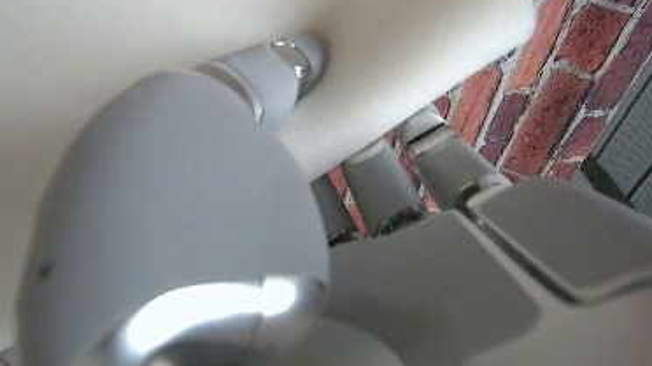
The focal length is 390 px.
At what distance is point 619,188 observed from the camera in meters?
1.560

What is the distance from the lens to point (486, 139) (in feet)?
2.309

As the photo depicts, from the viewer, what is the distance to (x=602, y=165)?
64.37 inches

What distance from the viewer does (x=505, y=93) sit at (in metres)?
0.647

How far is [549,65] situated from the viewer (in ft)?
2.063

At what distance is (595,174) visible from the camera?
1.666m

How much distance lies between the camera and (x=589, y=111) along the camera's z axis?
652mm

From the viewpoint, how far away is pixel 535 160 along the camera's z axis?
2.388ft

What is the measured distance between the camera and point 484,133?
69.7 centimetres
